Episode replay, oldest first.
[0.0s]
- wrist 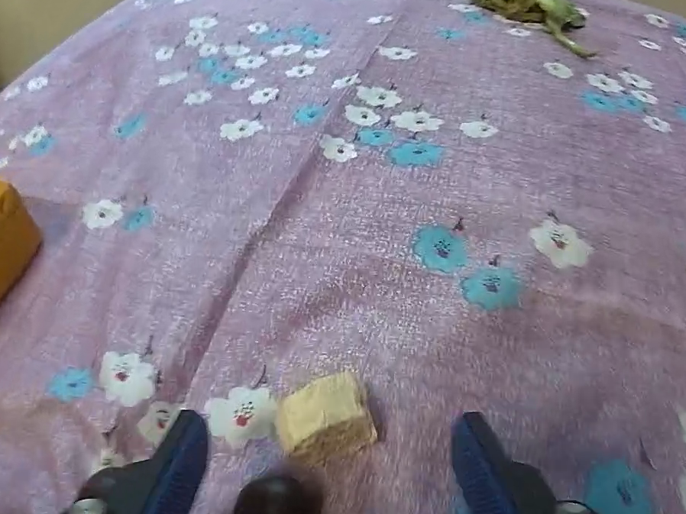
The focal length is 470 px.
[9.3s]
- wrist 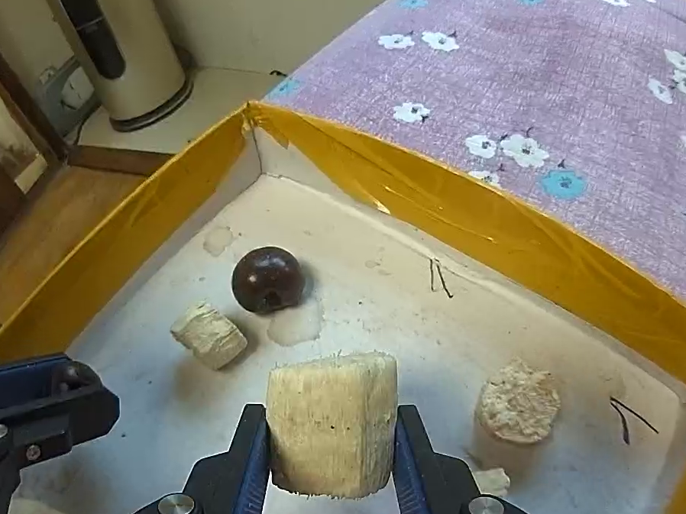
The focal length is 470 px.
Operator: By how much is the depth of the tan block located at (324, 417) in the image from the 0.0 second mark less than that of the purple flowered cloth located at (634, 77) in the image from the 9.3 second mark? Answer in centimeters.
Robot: 11.4 cm.
